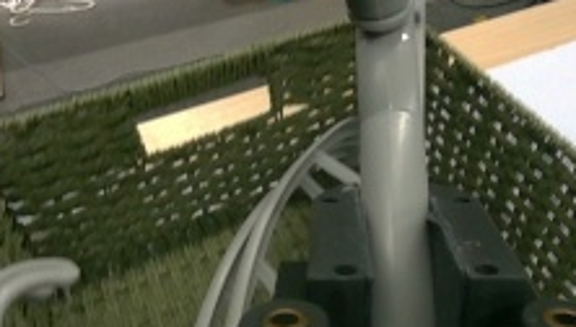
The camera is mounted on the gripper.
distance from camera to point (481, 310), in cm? Maybe 7.6 cm.
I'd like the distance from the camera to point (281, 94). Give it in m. That's 0.344 m.
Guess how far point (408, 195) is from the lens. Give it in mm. 105 mm.
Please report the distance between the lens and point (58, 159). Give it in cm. Maybe 30.6 cm.
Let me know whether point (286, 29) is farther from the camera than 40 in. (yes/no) yes
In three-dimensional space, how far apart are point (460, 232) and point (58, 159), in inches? 10.3 in or so.
